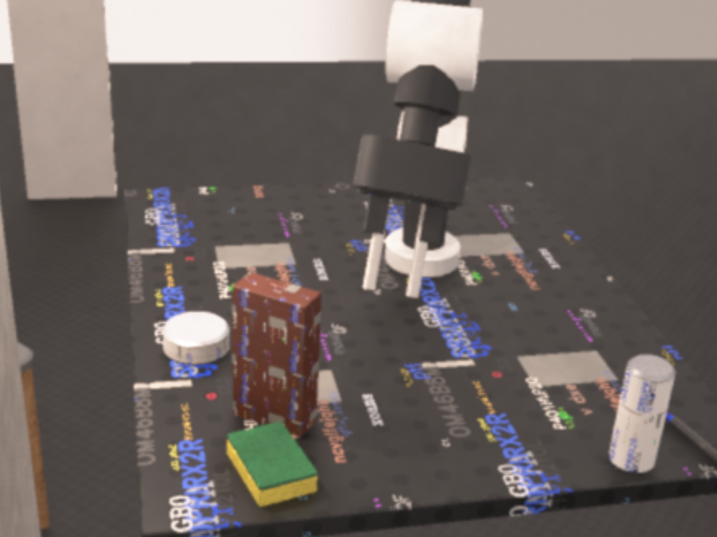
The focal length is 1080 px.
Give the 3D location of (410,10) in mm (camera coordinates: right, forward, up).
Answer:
(56, 1158, 276)

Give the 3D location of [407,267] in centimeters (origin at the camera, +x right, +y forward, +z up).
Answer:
(7.4, 163.0, 0.1)

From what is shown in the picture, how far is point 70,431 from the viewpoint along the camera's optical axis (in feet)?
9.192

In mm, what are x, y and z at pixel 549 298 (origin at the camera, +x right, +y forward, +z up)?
(285, 1596, -45)

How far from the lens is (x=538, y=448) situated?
126.5 cm

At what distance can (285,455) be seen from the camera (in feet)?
3.893

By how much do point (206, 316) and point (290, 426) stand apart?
0.795 ft

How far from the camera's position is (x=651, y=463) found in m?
1.227

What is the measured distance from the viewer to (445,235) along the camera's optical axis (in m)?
1.690

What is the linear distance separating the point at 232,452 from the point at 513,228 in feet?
2.536

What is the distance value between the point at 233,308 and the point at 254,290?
0.126 feet

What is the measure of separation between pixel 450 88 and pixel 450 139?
0.383 meters

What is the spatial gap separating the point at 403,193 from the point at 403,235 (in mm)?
493

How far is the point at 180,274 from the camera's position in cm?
160.5

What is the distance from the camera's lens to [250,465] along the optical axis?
3.833 ft

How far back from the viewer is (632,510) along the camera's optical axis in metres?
2.622

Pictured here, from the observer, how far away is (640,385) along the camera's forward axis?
1.176 meters

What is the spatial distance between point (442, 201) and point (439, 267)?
0.461m
